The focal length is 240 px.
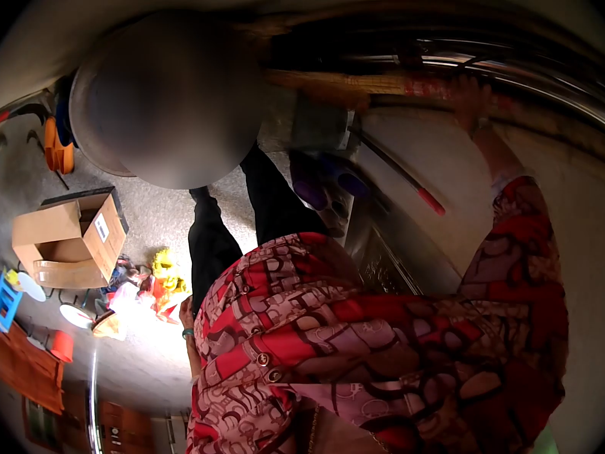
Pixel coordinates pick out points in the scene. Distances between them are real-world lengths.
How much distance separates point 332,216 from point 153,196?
0.91 metres

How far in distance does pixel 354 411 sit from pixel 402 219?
35.82 inches

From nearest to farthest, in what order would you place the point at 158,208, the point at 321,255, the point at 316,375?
1. the point at 316,375
2. the point at 321,255
3. the point at 158,208

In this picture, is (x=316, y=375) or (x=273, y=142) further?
(x=273, y=142)

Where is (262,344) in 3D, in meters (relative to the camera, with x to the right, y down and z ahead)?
(-0.034, 0.100, 0.182)

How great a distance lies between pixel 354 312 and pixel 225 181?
0.98 metres

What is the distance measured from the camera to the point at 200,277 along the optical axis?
0.49 m

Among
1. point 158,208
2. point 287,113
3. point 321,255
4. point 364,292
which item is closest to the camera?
point 364,292

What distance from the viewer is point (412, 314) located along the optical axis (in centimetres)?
16.7

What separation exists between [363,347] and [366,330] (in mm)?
14

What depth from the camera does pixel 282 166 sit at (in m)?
1.08

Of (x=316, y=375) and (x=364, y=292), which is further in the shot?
(x=364, y=292)

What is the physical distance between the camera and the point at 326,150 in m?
1.06

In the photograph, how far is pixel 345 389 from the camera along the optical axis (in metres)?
0.11

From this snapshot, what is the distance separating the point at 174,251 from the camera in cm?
118.3

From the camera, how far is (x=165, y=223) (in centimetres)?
106.5

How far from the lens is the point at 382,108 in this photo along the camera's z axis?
79.6cm

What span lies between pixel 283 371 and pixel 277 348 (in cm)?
2.8

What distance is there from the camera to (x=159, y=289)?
3.901 feet

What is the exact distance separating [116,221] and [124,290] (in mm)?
468

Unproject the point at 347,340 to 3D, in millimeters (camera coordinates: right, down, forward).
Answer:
(34, 85, 160)

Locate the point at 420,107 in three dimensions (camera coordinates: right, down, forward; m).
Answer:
(0.375, -0.385, 0.617)

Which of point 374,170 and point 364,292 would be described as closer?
point 364,292
